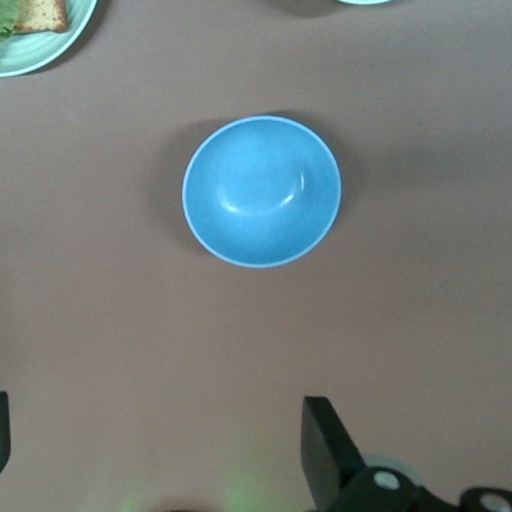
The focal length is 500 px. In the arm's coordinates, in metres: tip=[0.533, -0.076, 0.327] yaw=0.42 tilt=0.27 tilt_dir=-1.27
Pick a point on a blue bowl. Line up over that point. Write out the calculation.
Blue bowl: pixel (262, 181)
Where the gripper would land: (185, 192)
Error right in the picture ≈ 0.070 m
Error up in the picture ≈ 0.000 m
Picture right, in the arm's axes = (cos(yaw), sin(yaw)) = (cos(0.42), sin(0.42)) = (0.913, 0.408)
Picture up, in the arm's axes = (-sin(yaw), cos(yaw)) = (-0.408, 0.913)
Move = error right * picture right + error up * picture up = 0.070 * (0.913, 0.408) + 0.000 * (-0.408, 0.913) = (0.064, 0.029) m
Target = tip + move = (0.533, -0.076) + (0.064, 0.029) = (0.597, -0.047) m
Distance to move = sqrt(0.064^2 + 0.029^2) = 0.070 m
Already lined up (within 0.02 m)? 0.070 >= 0.02, so no
